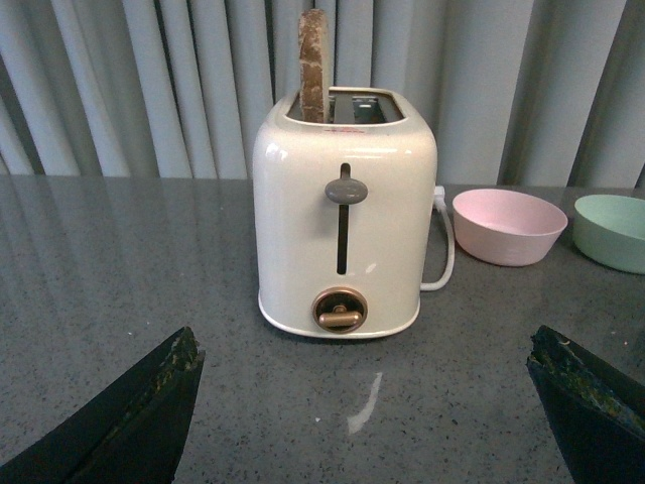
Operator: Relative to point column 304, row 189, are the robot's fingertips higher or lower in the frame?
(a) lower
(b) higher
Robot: (a) lower
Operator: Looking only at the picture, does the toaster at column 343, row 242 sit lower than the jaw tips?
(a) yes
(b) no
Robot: (b) no
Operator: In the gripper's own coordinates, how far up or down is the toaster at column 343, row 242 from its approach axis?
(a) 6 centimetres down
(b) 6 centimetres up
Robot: (a) 6 centimetres down
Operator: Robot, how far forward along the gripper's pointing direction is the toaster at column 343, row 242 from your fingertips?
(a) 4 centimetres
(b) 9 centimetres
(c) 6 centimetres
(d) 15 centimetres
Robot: (d) 15 centimetres
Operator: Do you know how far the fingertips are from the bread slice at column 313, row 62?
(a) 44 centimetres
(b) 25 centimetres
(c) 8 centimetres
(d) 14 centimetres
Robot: (b) 25 centimetres
